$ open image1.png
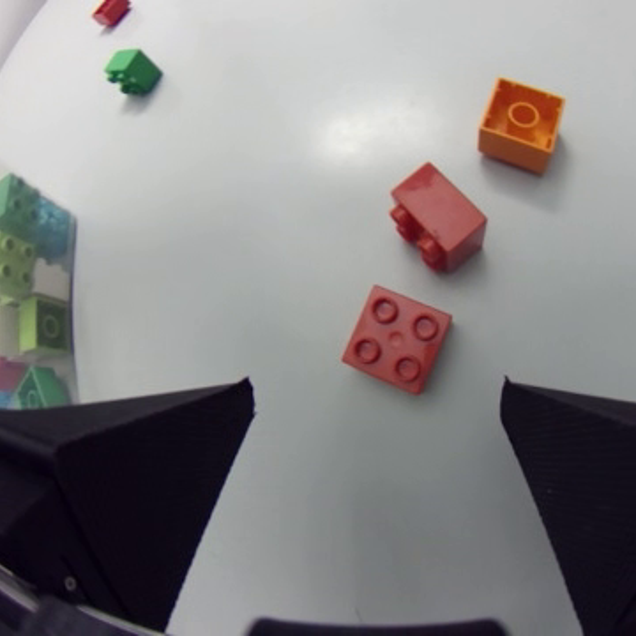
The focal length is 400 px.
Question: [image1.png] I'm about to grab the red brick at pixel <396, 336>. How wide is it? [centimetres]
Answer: 3.2

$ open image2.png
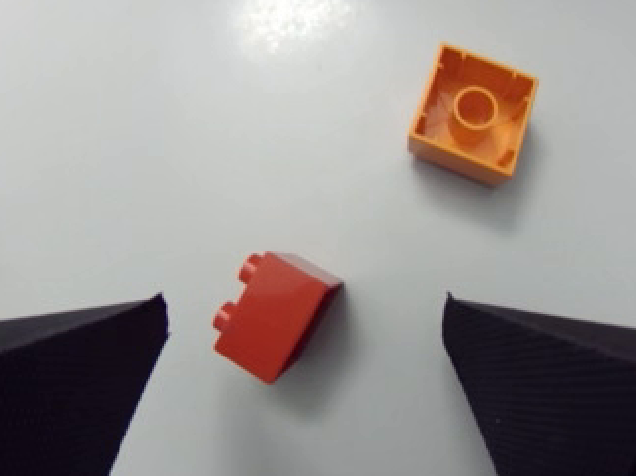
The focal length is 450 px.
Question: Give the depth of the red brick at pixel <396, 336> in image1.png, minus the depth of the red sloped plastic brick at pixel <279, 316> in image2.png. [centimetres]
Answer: 3.0

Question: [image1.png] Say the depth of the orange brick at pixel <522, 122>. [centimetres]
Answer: 15.8

